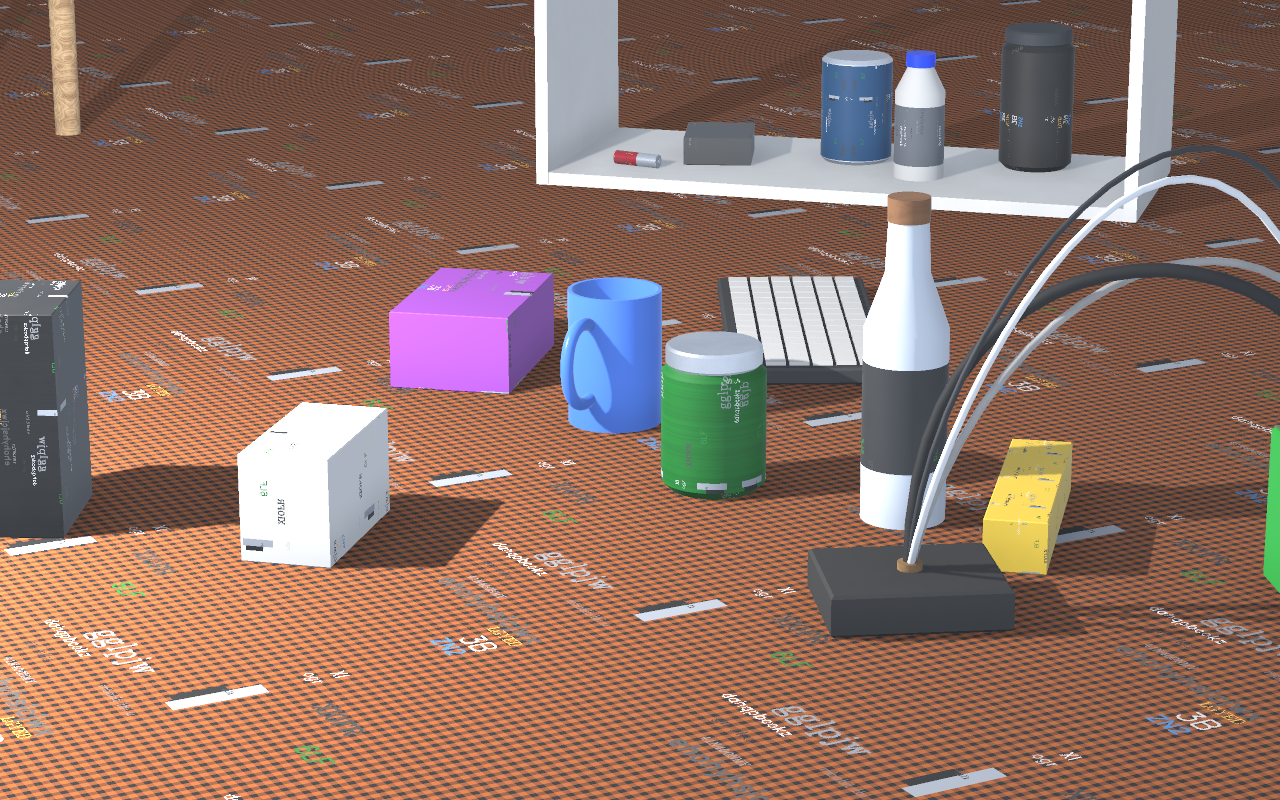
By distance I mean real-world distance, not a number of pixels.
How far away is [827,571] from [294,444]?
1.241ft

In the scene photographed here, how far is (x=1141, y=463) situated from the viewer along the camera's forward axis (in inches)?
92.61

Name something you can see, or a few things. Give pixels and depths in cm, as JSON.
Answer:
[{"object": "keyboard", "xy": [800, 325], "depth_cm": 266.9}, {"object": "box", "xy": [313, 484], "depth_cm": 211.5}]

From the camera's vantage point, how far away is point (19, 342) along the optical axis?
2151 mm

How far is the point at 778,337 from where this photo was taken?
2632mm

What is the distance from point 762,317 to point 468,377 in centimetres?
29.4

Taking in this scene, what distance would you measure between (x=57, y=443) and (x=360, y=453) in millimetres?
208

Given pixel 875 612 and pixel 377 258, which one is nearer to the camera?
pixel 875 612

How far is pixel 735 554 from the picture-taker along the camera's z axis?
215.6 centimetres

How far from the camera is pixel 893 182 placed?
3.222 meters

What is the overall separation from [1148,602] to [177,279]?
114.6 centimetres

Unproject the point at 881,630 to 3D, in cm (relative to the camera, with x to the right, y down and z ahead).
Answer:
(15.3, 14.6, 200.2)

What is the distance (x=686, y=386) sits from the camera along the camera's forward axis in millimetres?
2248

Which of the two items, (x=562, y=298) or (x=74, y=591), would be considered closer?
(x=74, y=591)

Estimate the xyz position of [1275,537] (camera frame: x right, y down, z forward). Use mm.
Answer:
(418, 90, 2080)

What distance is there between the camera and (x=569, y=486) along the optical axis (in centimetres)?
230.1

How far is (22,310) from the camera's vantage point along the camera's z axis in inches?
84.91
